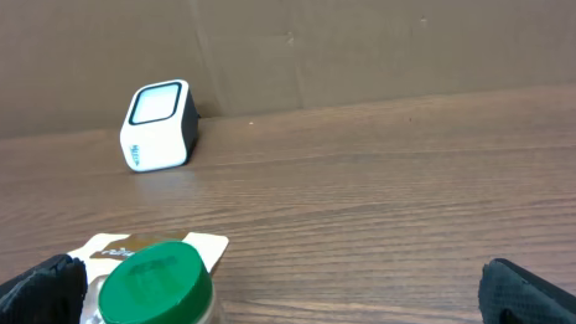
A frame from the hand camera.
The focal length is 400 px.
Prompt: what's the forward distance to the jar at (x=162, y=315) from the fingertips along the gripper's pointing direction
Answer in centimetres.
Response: Approx. 8.5 cm.

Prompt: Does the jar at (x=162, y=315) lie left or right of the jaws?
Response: Left.

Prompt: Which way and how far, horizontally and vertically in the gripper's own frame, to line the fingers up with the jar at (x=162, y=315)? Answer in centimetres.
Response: Left 7.0 cm / down 11.3 cm.

